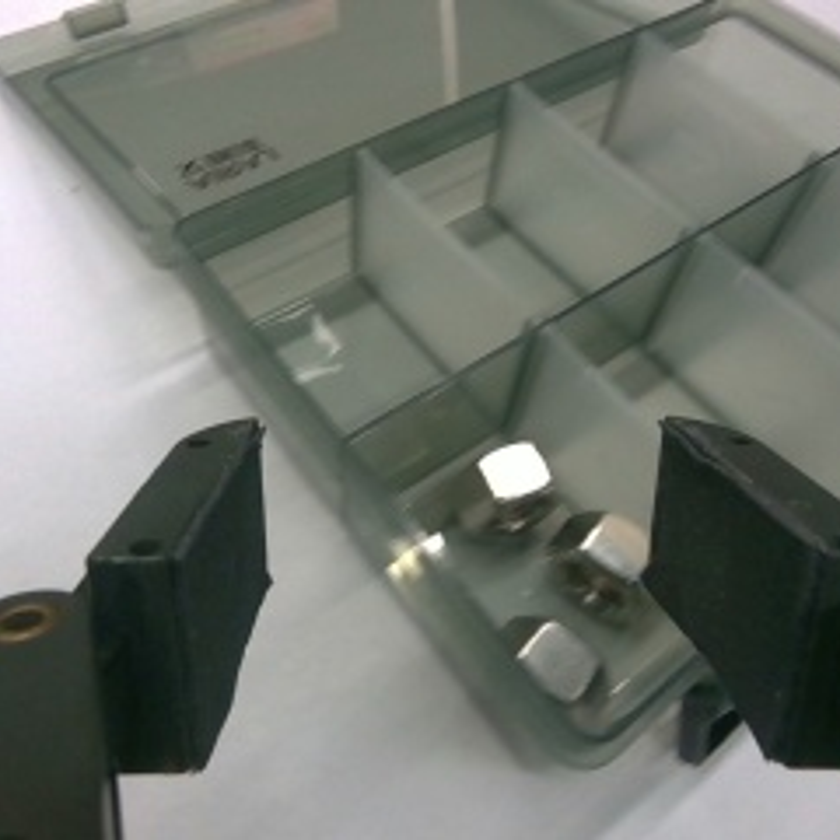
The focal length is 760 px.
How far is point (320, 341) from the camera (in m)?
0.199
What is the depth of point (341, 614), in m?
0.162
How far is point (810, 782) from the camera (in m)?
0.149
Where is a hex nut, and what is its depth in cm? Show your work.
Pixel: (558, 659)
Edges: (517, 621), (587, 690)
Apparent size = sqrt((587 - 517)^2 + (690 - 621)^2) = 98 px
True size: about 1.8 cm
Depth = focal length * true size / apparent size = 760 * 1.8 / 98 = 14.0 cm
